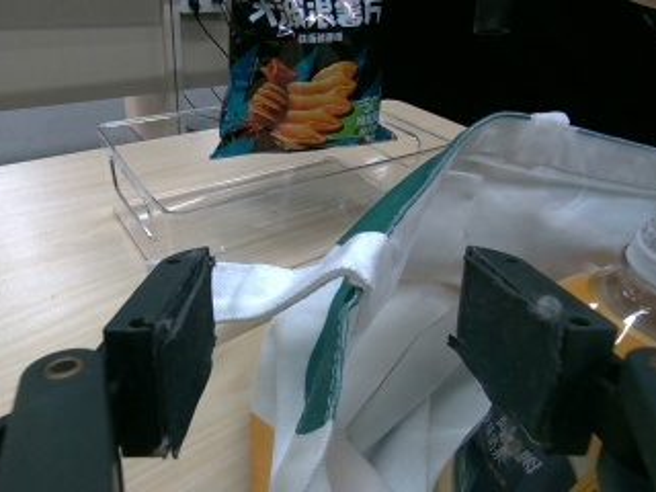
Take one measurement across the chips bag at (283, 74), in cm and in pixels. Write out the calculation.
Actual size: about 12.7 cm
Opposite edges: (230, 78), (380, 67)
Apparent size = sqrt((380 - 230)^2 + (78 - 67)^2) = 150 px
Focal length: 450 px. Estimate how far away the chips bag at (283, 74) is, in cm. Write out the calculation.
Distance from the camera = focal length * actual size / apparent size = 450 * 12.7 / 150 = 38.1 cm
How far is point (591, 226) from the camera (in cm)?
26.8
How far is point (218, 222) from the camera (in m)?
0.38
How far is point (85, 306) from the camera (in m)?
0.29
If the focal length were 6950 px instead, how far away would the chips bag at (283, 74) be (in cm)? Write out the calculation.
Distance from the camera = focal length * actual size / apparent size = 6950 * 12.7 / 150 = 588.4 cm
